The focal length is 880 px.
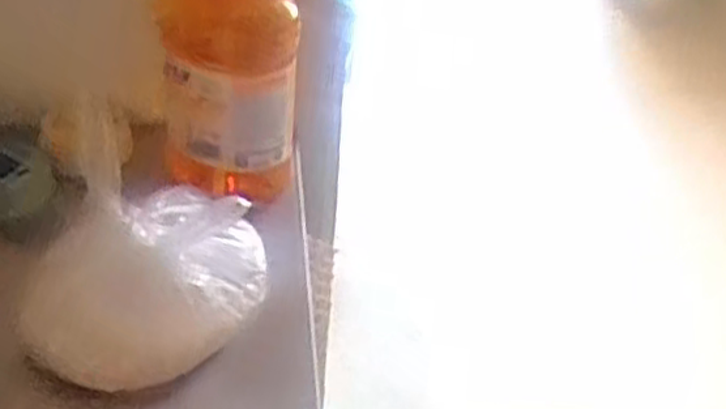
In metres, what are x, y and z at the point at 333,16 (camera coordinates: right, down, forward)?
(-0.027, -0.171, 0.801)

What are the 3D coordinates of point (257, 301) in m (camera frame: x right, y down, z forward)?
(-0.080, 0.074, 0.673)

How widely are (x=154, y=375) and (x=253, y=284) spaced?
0.10m

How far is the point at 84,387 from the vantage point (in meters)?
0.66

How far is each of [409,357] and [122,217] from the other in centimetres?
89.6

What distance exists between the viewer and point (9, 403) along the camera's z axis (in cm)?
65.5

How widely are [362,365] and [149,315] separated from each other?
900mm

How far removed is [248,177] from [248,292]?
4.90 inches

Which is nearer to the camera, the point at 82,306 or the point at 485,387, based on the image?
the point at 82,306

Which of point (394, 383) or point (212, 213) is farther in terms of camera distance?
point (394, 383)

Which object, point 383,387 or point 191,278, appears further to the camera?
point 383,387

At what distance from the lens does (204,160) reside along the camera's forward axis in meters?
0.74

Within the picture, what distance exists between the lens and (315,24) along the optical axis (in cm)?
81.9

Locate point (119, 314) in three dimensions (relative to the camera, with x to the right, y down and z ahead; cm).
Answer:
(-17.4, 7.8, 63.2)

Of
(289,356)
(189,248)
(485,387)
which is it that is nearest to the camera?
(189,248)

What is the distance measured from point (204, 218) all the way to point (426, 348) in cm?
80.9

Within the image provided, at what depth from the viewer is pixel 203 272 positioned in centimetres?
61.6

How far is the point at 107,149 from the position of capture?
62.1cm

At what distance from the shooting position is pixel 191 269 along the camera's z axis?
0.61 m

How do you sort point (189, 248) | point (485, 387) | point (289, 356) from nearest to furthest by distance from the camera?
point (189, 248), point (289, 356), point (485, 387)

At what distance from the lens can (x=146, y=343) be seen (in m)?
0.64

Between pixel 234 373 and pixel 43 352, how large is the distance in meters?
0.14

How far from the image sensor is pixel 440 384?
4.778 feet
